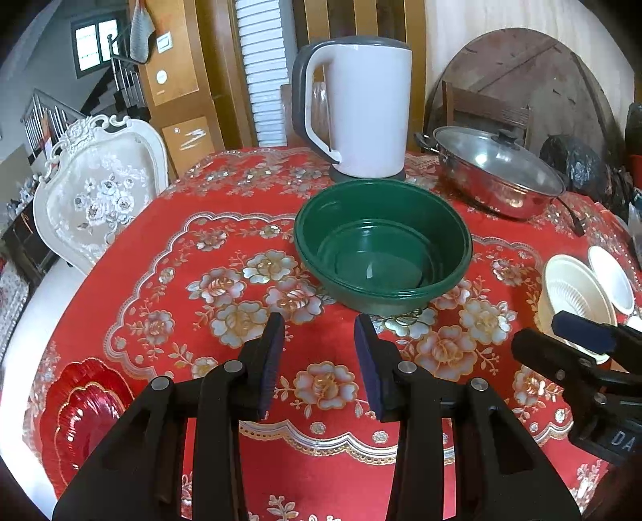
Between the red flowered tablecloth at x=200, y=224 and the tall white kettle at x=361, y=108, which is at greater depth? The red flowered tablecloth.
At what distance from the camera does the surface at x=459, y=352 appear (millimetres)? Approximately 191 millimetres.
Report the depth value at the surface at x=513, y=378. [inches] Approximately 6.3 inches.
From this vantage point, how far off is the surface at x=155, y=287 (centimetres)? Approximately 27.3 centimetres.
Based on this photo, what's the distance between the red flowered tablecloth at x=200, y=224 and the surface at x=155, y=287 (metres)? Approximately 0.129 metres.
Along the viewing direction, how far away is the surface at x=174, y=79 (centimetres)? Approximately 68.3 centimetres.
